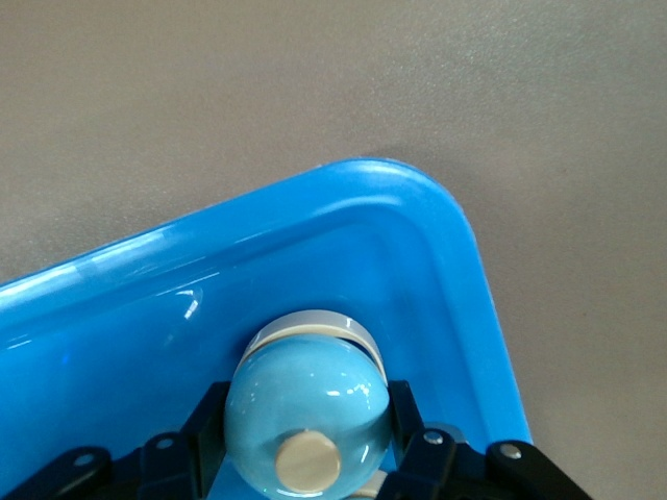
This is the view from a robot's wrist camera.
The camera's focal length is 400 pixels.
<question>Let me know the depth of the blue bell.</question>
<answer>Estimated at 12.2 centimeters.</answer>
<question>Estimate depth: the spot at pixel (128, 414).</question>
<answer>I'd estimate 16.9 centimeters.</answer>
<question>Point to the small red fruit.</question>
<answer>This photo doesn't show any small red fruit.</answer>
